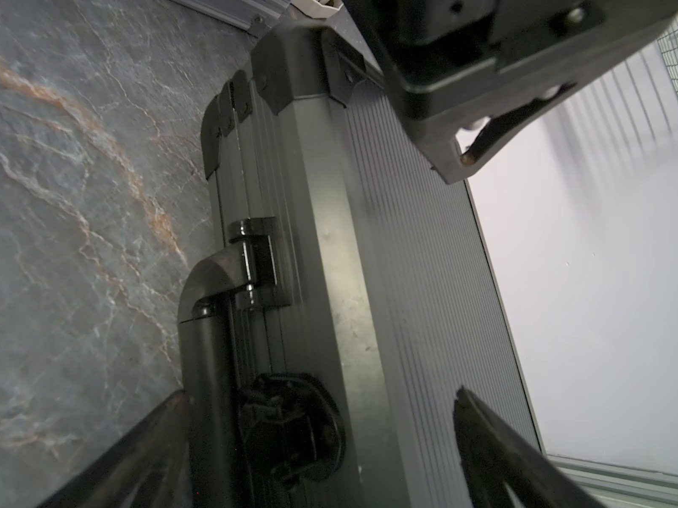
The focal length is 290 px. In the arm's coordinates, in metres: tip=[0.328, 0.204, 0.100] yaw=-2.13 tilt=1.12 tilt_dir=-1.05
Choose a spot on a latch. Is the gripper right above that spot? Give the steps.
Latch: at (289, 430)
Spot straight below the gripper: (312, 410)
Gap right in the picture ≈ -0.002 m
Gap up in the picture ≈ -0.006 m
Picture right, in the arm's axes = (cos(yaw), sin(yaw)) = (cos(-2.13), sin(-2.13)) = (-0.531, -0.848)
Picture up, in the arm's axes = (-sin(yaw), cos(yaw)) = (0.848, -0.531)
Move = gap right * picture right + gap up * picture up = -0.002 * (-0.531, -0.848) + (-0.006) * (0.848, -0.531) = (-0.004, 0.005) m
Target = tip + move = (0.328, 0.204) + (-0.004, 0.005) = (0.324, 0.209) m
Distance to move = sqrt((-0.004)^2 + 0.005^2) = 0.006 m
Lined up (within 0.02 m)? 0.006 < 0.02, so yes
